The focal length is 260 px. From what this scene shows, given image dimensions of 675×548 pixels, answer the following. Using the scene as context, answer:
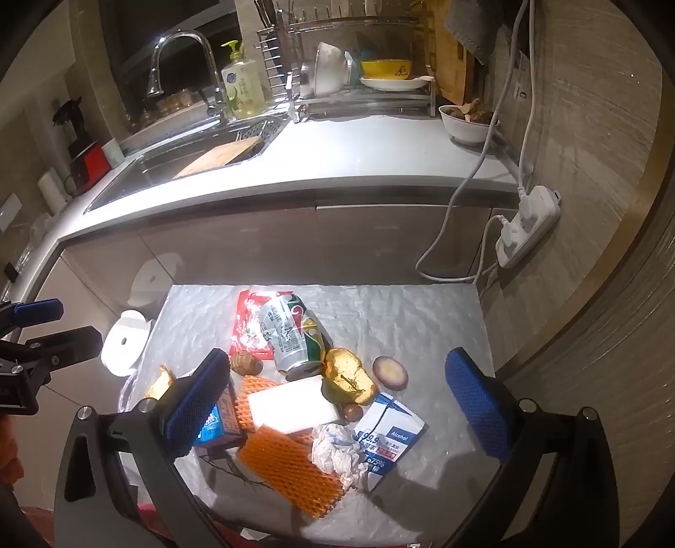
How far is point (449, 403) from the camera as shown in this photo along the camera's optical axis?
0.934 feet

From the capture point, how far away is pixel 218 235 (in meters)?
0.477

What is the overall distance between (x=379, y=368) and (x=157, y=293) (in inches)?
29.10

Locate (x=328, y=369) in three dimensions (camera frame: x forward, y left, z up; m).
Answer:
(0.317, 0.011, -0.116)

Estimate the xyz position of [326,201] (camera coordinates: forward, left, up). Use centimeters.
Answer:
(40.3, 1.7, 12.2)

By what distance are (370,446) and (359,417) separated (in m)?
0.042

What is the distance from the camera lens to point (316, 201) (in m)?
0.405

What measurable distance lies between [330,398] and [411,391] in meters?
0.107

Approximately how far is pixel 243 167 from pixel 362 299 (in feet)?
1.048

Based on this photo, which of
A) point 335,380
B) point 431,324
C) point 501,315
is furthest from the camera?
point 501,315

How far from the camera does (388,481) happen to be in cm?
23.4

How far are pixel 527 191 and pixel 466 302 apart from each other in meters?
0.199

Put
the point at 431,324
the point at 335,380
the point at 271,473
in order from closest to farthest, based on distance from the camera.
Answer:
the point at 271,473, the point at 335,380, the point at 431,324

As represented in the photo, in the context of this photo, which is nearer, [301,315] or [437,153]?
[301,315]

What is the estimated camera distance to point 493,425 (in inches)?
2.56

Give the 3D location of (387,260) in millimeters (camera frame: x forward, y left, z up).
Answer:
(490, -96, 32)

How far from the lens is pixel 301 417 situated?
26.6 cm

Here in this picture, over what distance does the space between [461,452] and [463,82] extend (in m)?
0.619

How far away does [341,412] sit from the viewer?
0.921 feet

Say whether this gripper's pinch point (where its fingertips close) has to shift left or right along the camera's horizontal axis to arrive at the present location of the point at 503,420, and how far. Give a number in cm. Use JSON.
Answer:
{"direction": "right", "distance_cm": 5.1}

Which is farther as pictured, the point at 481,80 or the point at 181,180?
the point at 181,180

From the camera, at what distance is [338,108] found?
0.546m

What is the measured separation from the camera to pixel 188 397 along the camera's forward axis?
2.95 inches

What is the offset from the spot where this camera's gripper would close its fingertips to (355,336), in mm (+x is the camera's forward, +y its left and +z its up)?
(237, -25, -48)

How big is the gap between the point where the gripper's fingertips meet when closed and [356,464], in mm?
192

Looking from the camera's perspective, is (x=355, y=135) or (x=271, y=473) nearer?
(x=271, y=473)

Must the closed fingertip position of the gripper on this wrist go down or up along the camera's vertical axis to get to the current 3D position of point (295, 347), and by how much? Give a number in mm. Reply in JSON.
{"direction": "down", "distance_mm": 47}
